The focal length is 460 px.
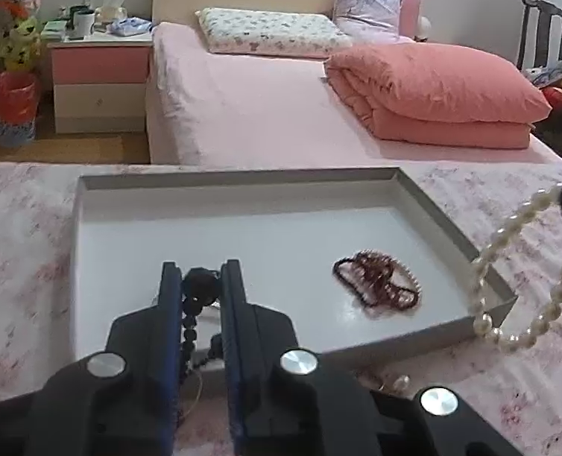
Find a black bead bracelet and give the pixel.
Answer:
(192, 307)

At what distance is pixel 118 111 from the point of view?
1.92 metres

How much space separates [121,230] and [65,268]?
63 millimetres

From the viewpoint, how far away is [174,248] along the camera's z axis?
0.37 m

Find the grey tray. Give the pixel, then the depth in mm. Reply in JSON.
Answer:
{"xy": [278, 208], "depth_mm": 438}

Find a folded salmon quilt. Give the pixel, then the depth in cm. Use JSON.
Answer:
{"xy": [434, 96], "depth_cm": 128.0}

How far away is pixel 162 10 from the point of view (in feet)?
6.40

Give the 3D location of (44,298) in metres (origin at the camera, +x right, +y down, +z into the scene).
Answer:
(-0.166, 0.055, 0.295)

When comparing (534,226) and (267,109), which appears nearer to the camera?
(534,226)

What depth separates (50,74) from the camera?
182.0 centimetres

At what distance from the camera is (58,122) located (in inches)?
73.20

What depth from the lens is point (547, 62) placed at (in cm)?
242.8

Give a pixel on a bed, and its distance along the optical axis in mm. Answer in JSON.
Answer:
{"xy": [278, 111], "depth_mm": 1399}

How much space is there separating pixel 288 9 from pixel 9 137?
4.919 ft

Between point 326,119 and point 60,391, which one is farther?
point 326,119

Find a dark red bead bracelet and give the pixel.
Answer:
(379, 282)

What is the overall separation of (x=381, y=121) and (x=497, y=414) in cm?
116.3

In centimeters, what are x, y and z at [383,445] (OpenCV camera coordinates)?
(1.9, 3.7, 7.1)

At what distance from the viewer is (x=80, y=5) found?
1.79 meters

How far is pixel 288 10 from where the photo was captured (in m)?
2.15

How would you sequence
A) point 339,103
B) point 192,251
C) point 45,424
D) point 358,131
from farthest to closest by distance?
point 339,103
point 358,131
point 192,251
point 45,424

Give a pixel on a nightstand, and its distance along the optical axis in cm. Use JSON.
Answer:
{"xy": [99, 74], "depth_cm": 179.0}

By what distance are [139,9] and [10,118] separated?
0.84 m
